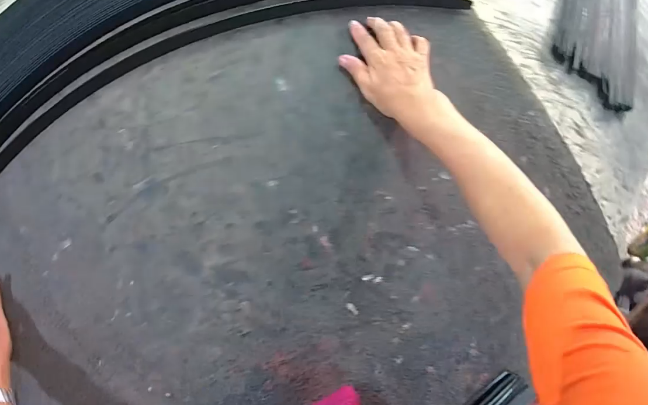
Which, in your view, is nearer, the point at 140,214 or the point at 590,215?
the point at 140,214

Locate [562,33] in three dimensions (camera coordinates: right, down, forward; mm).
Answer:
(550, -373, 624)

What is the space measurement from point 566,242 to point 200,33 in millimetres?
507

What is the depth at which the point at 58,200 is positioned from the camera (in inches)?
15.10

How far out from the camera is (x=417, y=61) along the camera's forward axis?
0.43m

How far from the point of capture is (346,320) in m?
0.42

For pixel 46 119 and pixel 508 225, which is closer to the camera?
pixel 508 225

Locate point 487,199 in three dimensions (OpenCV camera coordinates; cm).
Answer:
(16.6, 0.0, 34.2)

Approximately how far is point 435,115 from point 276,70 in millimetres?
214

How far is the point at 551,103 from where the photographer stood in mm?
611

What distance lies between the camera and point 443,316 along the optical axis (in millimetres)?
439

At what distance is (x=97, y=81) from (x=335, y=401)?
1.687 ft

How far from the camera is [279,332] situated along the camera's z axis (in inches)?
16.22

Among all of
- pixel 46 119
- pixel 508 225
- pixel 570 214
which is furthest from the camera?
pixel 570 214

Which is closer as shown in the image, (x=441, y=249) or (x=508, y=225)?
(x=508, y=225)

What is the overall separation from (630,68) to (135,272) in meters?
1.20

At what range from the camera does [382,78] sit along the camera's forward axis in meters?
0.42

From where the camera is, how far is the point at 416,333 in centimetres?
43.2

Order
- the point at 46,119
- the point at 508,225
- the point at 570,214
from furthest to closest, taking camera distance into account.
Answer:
the point at 570,214
the point at 46,119
the point at 508,225

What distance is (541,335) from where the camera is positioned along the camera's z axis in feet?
0.78

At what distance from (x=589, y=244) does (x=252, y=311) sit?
1.809ft

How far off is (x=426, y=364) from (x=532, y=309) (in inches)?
8.39

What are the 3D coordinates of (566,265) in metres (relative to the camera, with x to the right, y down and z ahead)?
(0.204, 0.059, 0.252)
